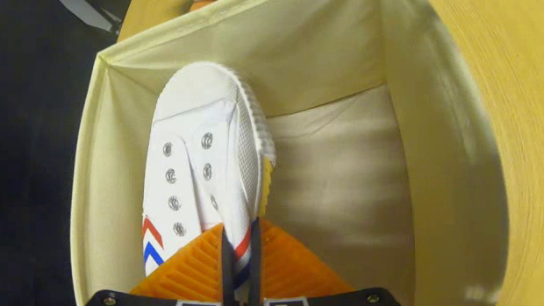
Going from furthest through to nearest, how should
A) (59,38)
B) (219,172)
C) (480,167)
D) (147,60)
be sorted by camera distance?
(59,38)
(147,60)
(219,172)
(480,167)

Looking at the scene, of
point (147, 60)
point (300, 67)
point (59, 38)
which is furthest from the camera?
point (59, 38)

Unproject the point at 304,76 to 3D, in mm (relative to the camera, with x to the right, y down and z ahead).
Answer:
(26, -67, 214)

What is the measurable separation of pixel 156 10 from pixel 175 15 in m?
0.07

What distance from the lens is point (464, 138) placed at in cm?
9.2

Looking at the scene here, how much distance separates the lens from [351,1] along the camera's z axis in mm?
135

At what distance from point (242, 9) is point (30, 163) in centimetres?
75.5

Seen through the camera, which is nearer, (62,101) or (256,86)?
(256,86)

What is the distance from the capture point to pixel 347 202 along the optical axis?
0.25 m

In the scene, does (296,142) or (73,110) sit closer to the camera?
(296,142)

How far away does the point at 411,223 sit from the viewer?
0.23 meters

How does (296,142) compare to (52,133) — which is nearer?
(296,142)

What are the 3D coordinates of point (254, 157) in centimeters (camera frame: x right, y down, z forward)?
(-0.8, 0.3, 13.6)

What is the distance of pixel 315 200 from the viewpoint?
0.852ft

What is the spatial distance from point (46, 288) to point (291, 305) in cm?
81.8

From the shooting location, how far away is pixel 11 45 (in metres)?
0.46

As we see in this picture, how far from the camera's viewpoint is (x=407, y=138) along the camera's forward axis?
0.678 ft

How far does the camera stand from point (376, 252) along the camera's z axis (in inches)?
9.09

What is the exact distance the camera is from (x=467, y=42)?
0.23 meters

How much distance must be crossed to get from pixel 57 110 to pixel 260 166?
78.3cm

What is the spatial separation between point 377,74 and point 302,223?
165 millimetres

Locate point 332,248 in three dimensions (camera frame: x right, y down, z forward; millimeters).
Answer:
(55, 100, 246)

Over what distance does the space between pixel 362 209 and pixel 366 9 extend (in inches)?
7.27
